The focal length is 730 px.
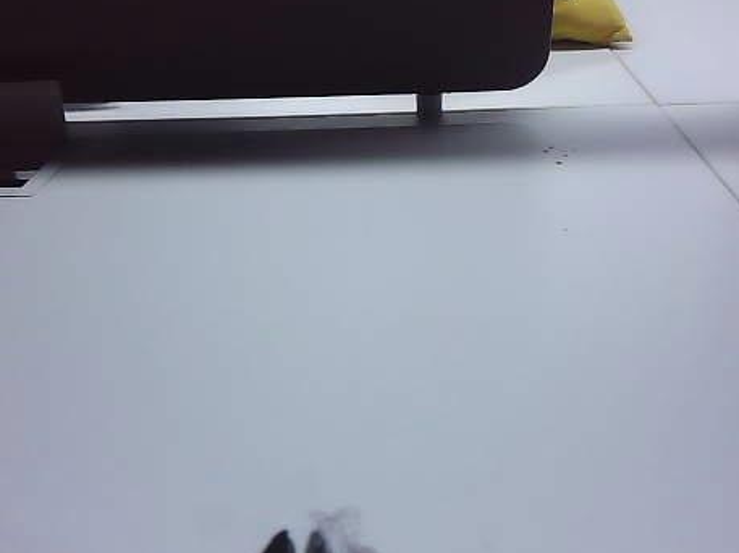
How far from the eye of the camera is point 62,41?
61.8cm

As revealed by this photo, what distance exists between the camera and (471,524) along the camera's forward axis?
27.7 cm

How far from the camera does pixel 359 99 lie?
2.305 ft

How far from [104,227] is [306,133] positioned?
0.204m

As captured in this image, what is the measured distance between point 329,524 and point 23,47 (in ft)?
1.734

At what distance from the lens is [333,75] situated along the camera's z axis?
624 mm

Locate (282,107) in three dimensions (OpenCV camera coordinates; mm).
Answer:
(-83, -161, 695)

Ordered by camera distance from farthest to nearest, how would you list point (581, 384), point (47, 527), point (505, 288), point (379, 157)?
1. point (379, 157)
2. point (505, 288)
3. point (581, 384)
4. point (47, 527)

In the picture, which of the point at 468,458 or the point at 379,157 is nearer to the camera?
the point at 468,458

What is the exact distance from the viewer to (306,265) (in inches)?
17.45

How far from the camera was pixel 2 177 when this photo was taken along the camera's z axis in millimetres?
579

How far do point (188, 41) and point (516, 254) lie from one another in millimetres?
349

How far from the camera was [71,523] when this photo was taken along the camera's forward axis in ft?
0.947

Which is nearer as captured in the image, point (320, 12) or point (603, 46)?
point (320, 12)

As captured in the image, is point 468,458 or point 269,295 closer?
point 468,458

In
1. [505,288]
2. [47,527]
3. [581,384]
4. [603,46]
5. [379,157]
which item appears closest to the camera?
[47,527]

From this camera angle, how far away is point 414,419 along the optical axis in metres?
0.326

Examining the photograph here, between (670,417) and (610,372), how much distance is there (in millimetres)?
35

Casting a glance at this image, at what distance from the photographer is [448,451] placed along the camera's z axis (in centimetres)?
30.9

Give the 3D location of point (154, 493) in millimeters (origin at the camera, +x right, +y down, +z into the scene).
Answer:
(-86, 87, 298)

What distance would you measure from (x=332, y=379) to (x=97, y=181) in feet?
1.023

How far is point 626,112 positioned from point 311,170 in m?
0.285

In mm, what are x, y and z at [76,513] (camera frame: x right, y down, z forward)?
(-114, 92, 292)
